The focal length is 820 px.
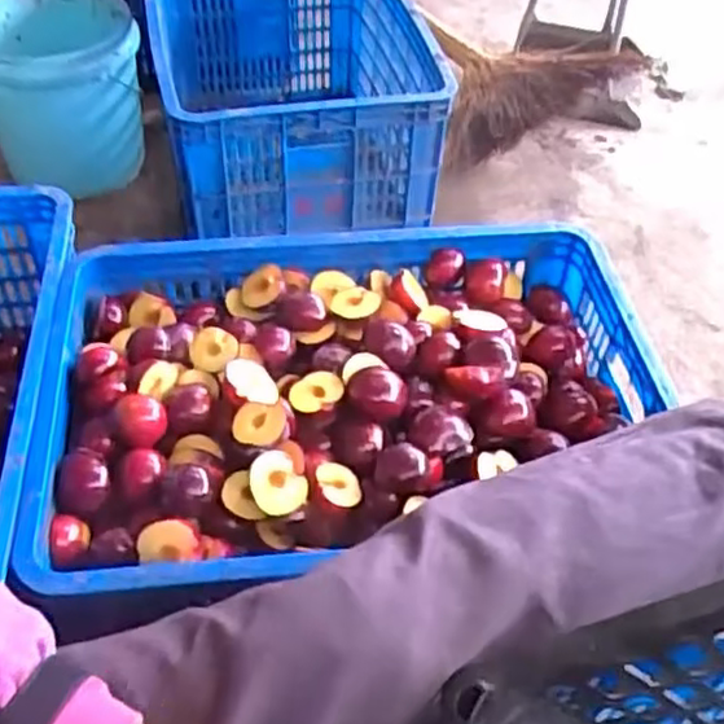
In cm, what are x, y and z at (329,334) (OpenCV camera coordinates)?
(-3.1, -2.7, 78.8)

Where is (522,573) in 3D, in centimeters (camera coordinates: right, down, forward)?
(10.1, 13.2, 52.1)

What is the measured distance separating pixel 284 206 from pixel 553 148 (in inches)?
25.06

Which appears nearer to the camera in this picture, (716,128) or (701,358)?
(701,358)

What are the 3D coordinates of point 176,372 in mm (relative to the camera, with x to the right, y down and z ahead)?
(-163, 9, 721)

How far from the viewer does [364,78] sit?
4.766 feet

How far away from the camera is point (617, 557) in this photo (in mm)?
546

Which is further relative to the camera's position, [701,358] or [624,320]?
[701,358]

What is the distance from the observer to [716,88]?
148.7 cm

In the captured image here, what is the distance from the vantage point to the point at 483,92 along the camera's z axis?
1438 millimetres

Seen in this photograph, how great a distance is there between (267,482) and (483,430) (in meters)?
0.201

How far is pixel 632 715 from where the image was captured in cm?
54.4

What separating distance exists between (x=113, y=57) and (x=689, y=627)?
1.091 meters

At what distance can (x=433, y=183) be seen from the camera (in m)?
1.136

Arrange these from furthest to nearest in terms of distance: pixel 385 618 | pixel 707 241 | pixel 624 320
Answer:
pixel 707 241, pixel 624 320, pixel 385 618

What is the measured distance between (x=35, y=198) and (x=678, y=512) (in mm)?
706

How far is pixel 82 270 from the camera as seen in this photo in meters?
0.809

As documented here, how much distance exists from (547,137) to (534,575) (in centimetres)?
112.5

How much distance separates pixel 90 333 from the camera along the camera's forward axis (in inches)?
31.45

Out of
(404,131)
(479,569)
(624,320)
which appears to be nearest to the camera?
(479,569)

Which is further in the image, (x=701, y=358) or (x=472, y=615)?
(x=701, y=358)

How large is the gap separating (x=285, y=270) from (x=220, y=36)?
2.653 feet

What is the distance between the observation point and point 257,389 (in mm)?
714
